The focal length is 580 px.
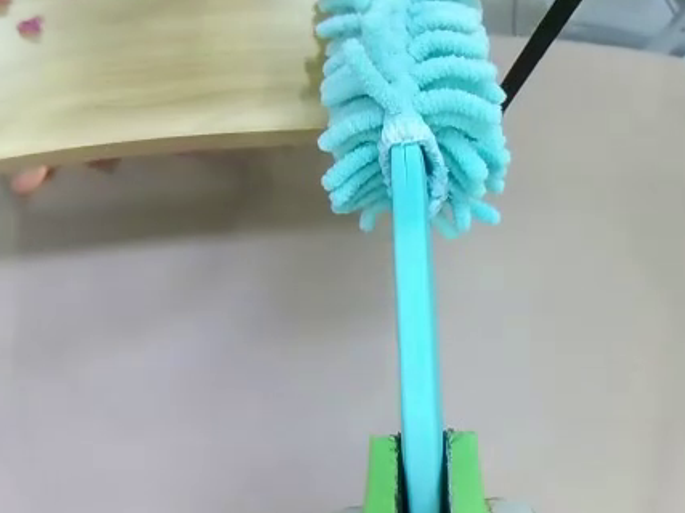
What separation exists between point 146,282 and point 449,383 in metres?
0.236

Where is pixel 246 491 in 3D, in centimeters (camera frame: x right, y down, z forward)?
(-6.7, 15.8, 37.2)

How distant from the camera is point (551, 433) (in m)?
0.417

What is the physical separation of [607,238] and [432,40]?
1.233 ft

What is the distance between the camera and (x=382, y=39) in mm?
176

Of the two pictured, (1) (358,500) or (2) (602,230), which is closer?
(1) (358,500)

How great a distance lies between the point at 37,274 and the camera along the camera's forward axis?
1.315 ft

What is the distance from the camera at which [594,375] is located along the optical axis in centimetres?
43.9

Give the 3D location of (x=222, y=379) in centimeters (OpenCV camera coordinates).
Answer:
(-8.5, 8.5, 39.6)

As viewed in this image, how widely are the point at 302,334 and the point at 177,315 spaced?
9.2cm

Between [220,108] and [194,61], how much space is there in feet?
0.114

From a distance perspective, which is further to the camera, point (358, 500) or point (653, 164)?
point (653, 164)

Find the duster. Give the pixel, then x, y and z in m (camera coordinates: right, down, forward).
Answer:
(411, 50), at (0.021, -0.067, 0.179)

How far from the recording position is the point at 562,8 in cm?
21.1

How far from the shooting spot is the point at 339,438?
394 millimetres

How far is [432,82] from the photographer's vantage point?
18.1 cm

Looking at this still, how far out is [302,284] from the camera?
42.9 centimetres

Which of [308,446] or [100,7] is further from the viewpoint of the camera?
[308,446]
